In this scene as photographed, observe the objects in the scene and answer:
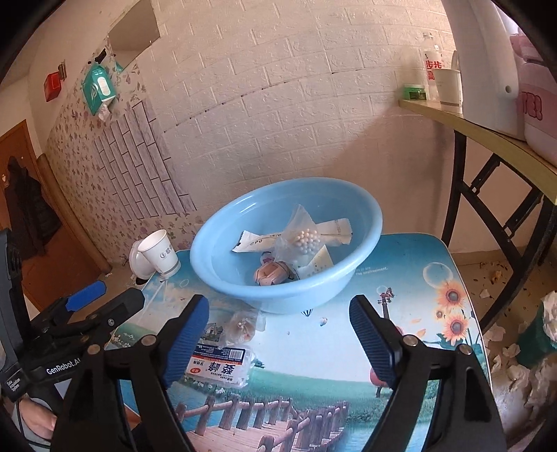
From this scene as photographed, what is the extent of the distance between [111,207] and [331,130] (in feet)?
4.677

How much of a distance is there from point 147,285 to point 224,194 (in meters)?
0.548

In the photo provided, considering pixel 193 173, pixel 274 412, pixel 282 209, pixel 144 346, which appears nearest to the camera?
pixel 144 346

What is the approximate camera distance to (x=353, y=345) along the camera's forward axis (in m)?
0.207

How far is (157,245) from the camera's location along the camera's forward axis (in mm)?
363

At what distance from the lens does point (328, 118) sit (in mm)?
578

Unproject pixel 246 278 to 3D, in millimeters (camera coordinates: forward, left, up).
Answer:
(333, 52, -63)

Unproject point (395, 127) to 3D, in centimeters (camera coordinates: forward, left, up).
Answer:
(53.1, -36.8, 35.1)

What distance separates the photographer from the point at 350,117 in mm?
556

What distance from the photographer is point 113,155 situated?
0.840m

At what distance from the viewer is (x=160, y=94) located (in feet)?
1.973

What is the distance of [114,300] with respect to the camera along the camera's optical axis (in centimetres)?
11.6

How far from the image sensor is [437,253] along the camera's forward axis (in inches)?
10.53

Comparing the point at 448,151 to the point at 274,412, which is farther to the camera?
the point at 448,151

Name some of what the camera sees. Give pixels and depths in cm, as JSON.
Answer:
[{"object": "long white sachet", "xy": [331, 229], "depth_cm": 28.1}]

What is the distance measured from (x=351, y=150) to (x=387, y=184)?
18.0 centimetres

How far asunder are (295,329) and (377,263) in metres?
0.155

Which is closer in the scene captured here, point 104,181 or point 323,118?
point 323,118
